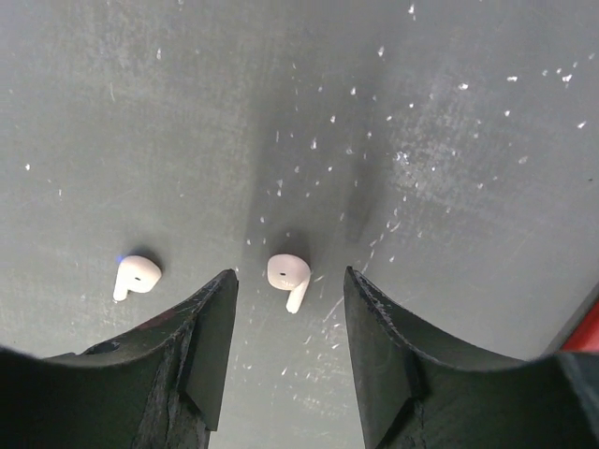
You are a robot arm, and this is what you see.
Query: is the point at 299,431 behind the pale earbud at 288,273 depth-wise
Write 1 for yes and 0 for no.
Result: 1
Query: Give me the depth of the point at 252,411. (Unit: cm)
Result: 21.1
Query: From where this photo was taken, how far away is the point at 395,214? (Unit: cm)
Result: 14.9
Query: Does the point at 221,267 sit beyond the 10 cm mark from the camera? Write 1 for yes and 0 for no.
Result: 1
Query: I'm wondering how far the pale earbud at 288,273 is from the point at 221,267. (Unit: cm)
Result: 3.5
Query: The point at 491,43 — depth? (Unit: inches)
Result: 4.7
